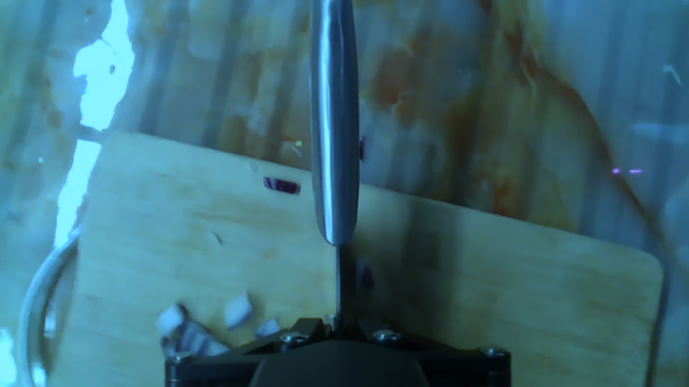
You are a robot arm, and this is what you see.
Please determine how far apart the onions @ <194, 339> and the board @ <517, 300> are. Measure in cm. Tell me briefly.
~18.4 cm
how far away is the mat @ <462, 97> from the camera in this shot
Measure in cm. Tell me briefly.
That's 30.5 cm.
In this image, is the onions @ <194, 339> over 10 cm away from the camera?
Yes
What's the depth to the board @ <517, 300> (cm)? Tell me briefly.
Depth: 27.9 cm.
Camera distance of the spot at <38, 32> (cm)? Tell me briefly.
Depth: 31.3 cm.
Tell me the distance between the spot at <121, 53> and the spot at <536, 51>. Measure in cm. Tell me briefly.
26.3 cm
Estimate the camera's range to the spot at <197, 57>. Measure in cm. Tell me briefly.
I'd say 31.0 cm.
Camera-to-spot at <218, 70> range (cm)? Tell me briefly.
Roughly 30.9 cm.
